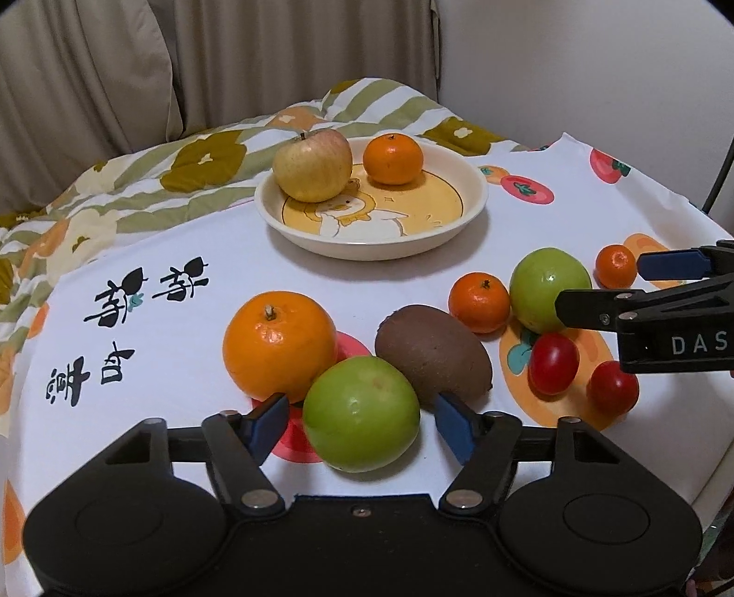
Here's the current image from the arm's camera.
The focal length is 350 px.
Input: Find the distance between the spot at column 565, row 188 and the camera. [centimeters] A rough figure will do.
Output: 35
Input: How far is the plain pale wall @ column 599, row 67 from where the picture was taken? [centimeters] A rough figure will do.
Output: 60
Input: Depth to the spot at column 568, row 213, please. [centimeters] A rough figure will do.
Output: 31
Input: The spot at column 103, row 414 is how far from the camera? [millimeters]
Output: 174
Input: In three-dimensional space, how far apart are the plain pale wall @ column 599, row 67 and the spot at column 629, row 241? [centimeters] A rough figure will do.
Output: 72
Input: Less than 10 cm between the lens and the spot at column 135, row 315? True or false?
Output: False
